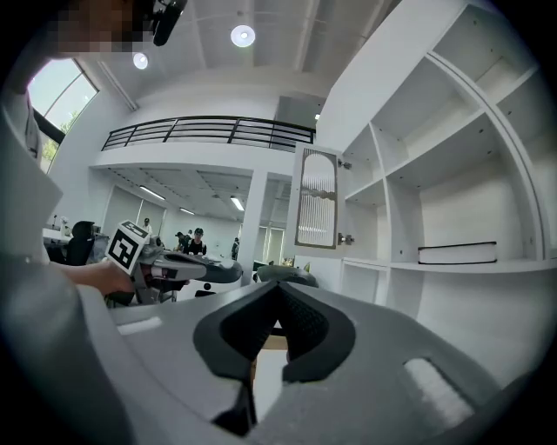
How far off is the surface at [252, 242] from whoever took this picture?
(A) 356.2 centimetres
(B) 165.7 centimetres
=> (B)
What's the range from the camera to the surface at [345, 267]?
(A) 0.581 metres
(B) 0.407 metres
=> (A)
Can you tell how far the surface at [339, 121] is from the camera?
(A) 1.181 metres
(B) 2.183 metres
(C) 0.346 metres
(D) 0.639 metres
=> (A)
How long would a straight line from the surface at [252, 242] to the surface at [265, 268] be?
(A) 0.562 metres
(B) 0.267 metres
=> (A)
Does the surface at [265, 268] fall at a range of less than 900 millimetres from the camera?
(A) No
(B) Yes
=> (A)
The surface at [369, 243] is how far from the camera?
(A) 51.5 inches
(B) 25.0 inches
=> (B)
